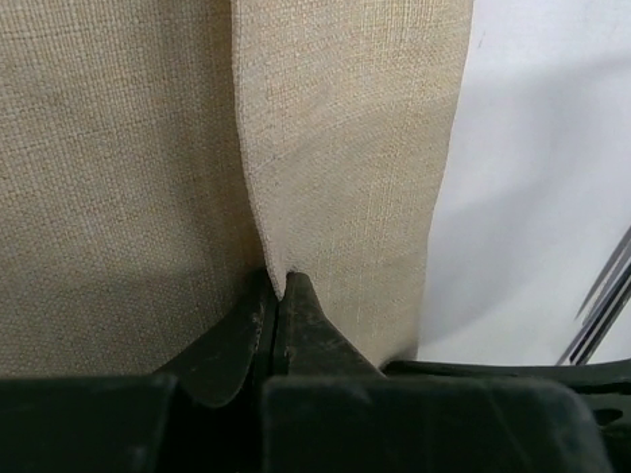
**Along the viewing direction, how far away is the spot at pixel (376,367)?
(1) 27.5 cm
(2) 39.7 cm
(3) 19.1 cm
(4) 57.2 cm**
3

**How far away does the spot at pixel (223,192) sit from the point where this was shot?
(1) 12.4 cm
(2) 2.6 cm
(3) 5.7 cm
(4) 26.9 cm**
1

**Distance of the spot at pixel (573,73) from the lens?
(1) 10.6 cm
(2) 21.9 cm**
2

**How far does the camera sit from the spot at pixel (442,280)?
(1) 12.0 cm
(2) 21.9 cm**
2

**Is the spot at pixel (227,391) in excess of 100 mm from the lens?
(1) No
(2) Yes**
1

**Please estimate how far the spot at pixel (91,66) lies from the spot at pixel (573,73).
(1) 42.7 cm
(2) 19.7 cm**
2

